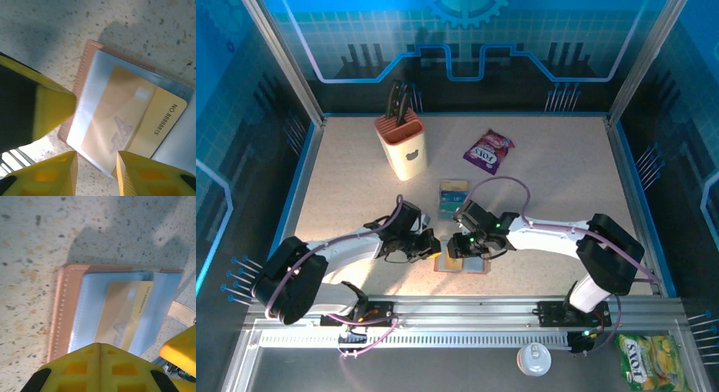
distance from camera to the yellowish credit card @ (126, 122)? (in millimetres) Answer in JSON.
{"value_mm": 119}

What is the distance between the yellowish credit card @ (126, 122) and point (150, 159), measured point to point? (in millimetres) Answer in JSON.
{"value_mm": 44}

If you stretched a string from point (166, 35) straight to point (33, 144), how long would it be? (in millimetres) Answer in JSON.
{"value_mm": 191}

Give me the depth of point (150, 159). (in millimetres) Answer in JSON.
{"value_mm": 77}

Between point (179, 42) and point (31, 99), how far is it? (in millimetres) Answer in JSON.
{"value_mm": 96}

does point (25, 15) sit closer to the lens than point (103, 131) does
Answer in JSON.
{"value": false}

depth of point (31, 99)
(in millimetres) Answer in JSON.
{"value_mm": 86}

